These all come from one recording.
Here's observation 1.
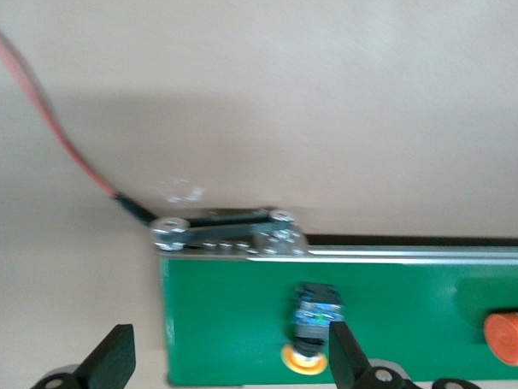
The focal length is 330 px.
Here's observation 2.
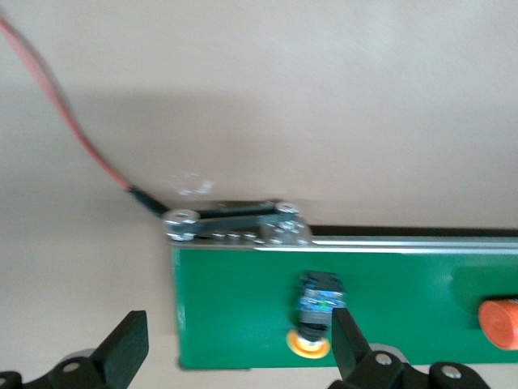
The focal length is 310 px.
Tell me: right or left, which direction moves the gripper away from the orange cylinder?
left
